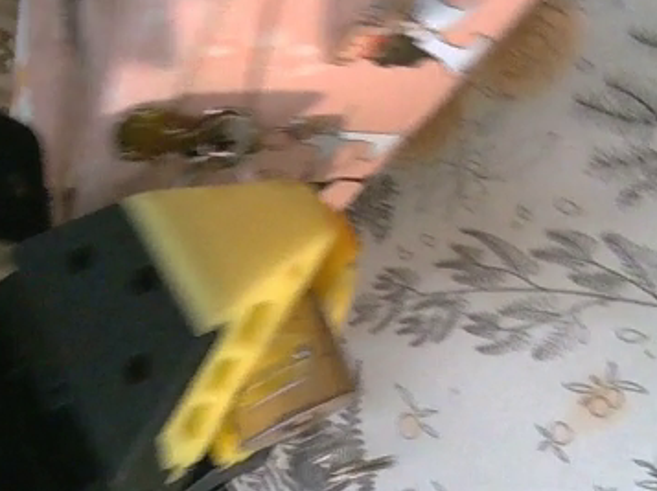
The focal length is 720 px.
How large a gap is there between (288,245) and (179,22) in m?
0.051

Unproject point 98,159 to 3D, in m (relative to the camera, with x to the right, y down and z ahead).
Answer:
(-0.056, -0.021, 0.173)

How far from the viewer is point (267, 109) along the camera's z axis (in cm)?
17.1

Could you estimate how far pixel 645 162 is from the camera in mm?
179

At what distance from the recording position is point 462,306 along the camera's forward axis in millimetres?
214

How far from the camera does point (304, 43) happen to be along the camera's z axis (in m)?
0.157

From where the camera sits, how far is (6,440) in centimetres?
14.1

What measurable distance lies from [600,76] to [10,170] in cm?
15.8

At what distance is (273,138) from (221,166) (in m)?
0.015

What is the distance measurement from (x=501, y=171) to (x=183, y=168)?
0.090m

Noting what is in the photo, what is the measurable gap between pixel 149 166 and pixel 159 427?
0.233 ft

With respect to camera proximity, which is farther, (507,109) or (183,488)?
(507,109)

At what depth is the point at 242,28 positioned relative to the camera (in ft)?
0.493

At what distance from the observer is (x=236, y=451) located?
0.152m

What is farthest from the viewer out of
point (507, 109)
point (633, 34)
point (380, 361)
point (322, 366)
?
point (380, 361)

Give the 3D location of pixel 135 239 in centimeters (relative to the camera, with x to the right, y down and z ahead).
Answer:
(-3.8, -0.1, 14.0)

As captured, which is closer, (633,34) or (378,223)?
(633,34)

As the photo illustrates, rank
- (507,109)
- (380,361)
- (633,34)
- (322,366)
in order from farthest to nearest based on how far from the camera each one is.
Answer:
1. (380,361)
2. (507,109)
3. (633,34)
4. (322,366)

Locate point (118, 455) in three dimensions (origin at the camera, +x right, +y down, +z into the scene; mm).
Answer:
(-39, 40, 130)

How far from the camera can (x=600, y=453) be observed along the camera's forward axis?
0.176 metres

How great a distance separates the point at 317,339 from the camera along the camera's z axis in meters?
0.148

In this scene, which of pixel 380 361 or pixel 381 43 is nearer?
pixel 381 43

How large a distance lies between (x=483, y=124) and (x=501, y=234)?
1.34 inches
